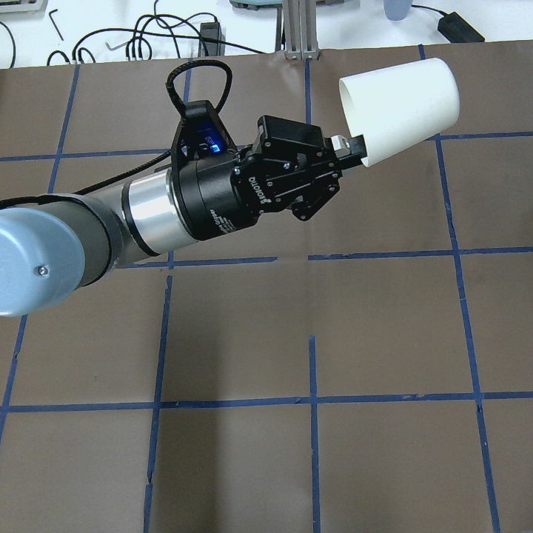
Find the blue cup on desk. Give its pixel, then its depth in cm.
(395, 9), 118.0 cm
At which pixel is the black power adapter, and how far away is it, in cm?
(457, 29), 115.2 cm
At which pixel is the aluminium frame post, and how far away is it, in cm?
(300, 16), 97.1 cm
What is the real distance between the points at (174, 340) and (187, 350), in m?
0.028
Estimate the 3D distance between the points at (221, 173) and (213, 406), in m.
0.452
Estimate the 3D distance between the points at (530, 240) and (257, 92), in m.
0.590
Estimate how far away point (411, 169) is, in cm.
94.5
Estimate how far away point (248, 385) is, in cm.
79.8
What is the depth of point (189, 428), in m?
0.777
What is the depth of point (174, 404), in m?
0.795
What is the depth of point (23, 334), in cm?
85.9
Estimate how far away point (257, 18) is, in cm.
123.2
